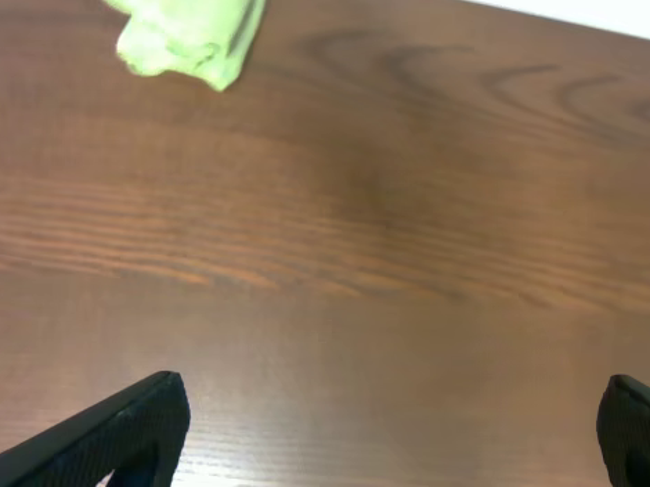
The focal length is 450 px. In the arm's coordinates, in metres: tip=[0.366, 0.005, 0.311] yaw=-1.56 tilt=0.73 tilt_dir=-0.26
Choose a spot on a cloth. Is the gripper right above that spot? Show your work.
Cloth: pixel (190, 29)
Where the gripper would land: (303, 358)
Gap right in the picture ≈ -0.118 m
Gap up in the picture ≈ 0.285 m
Picture right, in the arm's axes = (cos(yaw), sin(yaw)) = (cos(-1.56), sin(-1.56)) = (0.011, -1.000)
Picture up, in the arm's axes = (-sin(yaw), cos(yaw)) = (1.000, 0.011)
Move = gap right × picture right + gap up × picture up = -0.118 × (0.011, -1.000) + 0.285 × (1.000, 0.011) = (0.284, 0.121) m
Goal = tip + move = (0.366, 0.005) + (0.284, 0.121) = (0.650, 0.126) m
Length of the move = √(0.284² + 0.121²) = 0.309 m
Lined up (within 0.02 m)? 0.309 ≥ 0.02, so no
